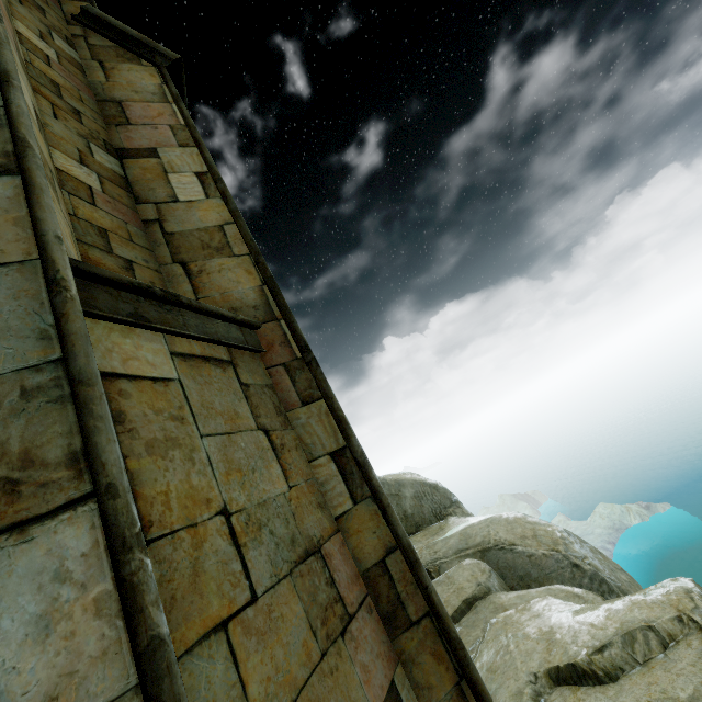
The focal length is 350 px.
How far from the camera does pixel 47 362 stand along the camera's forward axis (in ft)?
4.42

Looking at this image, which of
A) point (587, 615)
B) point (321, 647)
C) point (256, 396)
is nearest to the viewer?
point (321, 647)

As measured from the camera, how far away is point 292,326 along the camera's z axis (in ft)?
10.4

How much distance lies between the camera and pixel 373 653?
81.7 inches

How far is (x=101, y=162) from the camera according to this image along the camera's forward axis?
3.32 m

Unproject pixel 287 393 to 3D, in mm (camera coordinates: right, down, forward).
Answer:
(-521, 349, 2898)

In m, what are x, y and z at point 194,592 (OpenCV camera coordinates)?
(-0.64, 0.98, 1.43)

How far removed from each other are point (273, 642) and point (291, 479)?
903 millimetres

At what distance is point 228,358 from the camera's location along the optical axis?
2586 mm

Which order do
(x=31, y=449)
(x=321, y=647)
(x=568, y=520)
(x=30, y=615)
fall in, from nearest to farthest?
1. (x=30, y=615)
2. (x=31, y=449)
3. (x=321, y=647)
4. (x=568, y=520)

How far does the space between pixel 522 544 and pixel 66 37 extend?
1024cm

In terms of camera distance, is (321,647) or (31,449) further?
(321,647)

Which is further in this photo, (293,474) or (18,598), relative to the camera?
(293,474)

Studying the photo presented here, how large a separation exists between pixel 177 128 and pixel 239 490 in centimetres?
426

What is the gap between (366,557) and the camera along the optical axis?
2.46 metres

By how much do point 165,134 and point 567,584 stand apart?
8.79m

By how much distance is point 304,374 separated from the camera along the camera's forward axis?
9.92 ft

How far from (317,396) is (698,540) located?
250ft

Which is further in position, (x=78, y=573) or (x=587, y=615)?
(x=587, y=615)

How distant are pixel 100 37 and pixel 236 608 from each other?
21.7ft

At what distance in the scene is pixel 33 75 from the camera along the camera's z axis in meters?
3.20

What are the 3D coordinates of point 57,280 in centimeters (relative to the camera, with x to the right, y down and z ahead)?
(-124, -30, 148)

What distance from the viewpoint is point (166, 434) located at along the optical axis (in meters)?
1.75
